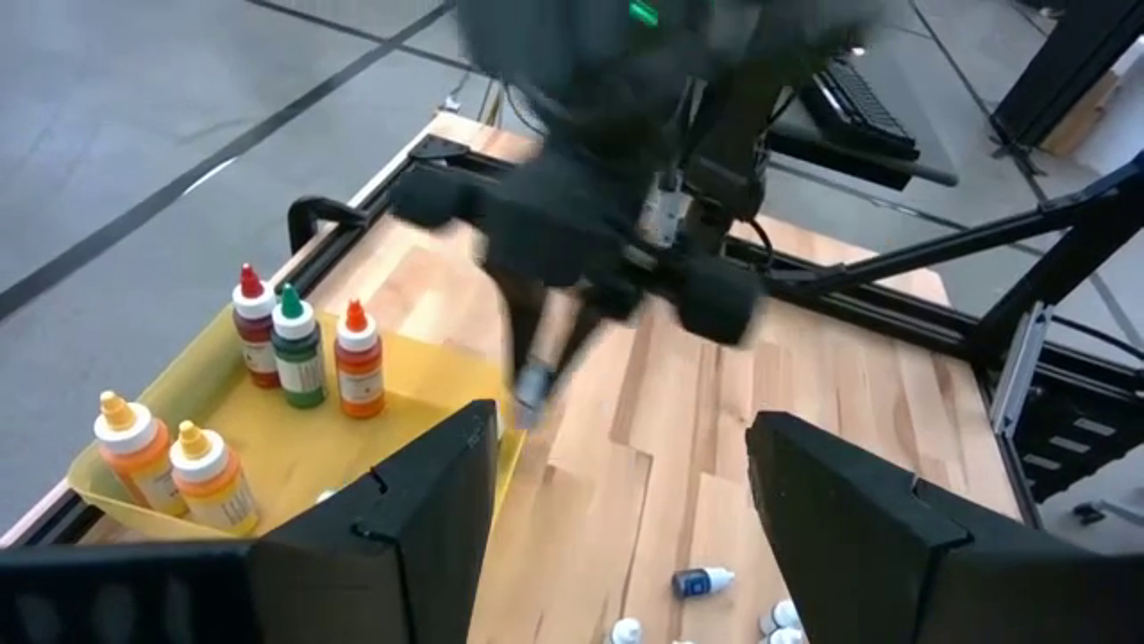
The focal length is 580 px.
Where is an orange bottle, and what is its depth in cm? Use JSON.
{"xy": [360, 340], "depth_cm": 41.8}
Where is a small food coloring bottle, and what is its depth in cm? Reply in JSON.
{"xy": [133, 435], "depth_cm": 32.7}
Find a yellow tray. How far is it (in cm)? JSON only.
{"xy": [308, 449], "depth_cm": 45.1}
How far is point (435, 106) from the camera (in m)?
2.572
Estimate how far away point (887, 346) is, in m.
0.691
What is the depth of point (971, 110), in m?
3.727
